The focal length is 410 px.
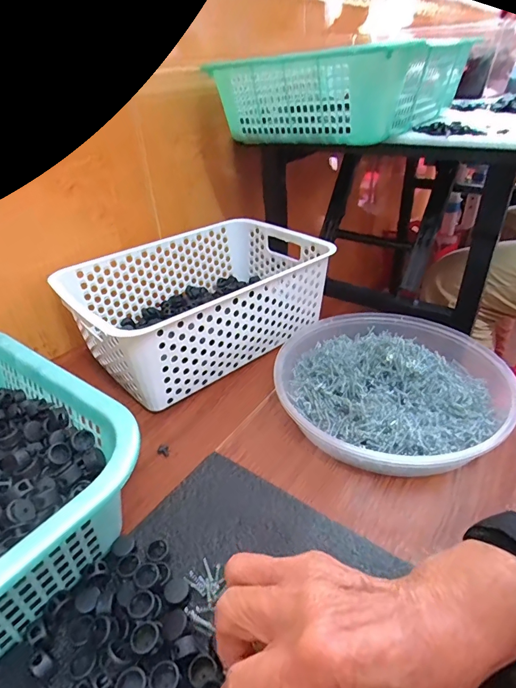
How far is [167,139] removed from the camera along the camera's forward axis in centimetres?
58.4

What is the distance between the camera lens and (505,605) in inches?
7.33

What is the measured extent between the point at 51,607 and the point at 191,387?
0.23 metres

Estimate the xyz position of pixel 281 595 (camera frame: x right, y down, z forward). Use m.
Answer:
(0.011, 0.121, 0.196)

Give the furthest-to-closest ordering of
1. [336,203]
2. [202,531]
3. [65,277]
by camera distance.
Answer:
[336,203] > [65,277] > [202,531]

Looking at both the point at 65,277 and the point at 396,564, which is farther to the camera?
the point at 65,277

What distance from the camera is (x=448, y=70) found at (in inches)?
23.04

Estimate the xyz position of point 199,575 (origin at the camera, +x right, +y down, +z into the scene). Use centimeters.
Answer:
(-4.1, 16.2, 28.6)

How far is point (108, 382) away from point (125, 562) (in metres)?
0.25

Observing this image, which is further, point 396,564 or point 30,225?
point 30,225

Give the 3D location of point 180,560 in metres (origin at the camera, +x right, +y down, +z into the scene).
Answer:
(-0.057, 0.158, 0.297)

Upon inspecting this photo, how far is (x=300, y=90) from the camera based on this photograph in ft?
1.59

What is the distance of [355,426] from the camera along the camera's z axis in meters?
0.39

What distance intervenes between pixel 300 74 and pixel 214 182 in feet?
0.82

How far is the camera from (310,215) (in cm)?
122.5

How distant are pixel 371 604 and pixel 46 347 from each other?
0.48m

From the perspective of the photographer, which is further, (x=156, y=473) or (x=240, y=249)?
(x=240, y=249)

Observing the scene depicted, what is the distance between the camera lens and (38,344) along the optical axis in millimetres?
515

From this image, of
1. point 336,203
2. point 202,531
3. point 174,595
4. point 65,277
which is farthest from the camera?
point 336,203

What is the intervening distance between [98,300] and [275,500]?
34.7 centimetres

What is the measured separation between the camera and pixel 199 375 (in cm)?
45.0

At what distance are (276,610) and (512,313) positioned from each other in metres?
0.75

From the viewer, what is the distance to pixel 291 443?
15.70 inches
